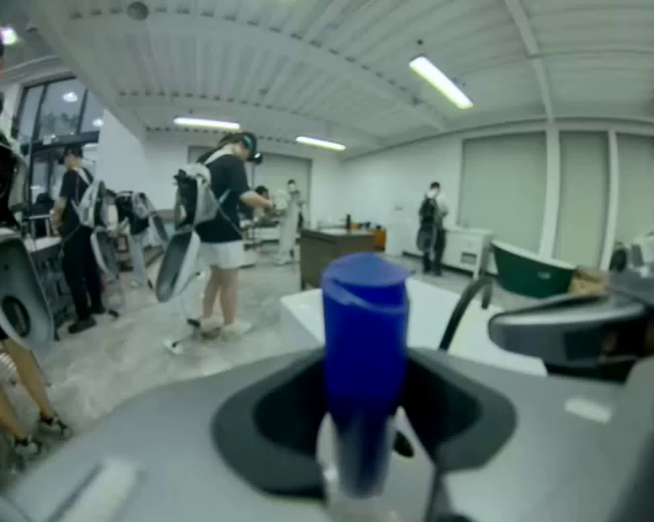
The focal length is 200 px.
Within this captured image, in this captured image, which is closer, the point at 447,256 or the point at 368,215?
the point at 447,256

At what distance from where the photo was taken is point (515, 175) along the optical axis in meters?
2.291

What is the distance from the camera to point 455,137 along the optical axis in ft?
9.993

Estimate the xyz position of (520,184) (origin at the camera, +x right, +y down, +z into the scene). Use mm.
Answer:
(3090, -1232, 2245)

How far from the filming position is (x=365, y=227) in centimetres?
495.9

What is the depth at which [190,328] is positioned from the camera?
61.67 inches

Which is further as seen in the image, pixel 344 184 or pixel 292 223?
pixel 344 184

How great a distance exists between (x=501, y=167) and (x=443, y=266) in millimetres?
2110

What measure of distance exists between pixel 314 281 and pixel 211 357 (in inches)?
45.48

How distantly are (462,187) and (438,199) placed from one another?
999 mm

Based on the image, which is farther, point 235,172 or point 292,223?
point 292,223

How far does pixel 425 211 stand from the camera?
9.205 ft

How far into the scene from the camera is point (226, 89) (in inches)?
96.72

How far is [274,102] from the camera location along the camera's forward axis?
9.865ft

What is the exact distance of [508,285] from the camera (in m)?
2.226

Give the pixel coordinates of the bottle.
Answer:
[363, 362]

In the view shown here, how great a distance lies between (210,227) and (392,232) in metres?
3.723

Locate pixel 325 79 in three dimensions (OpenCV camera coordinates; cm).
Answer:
(-11.6, -256.9, 228.7)
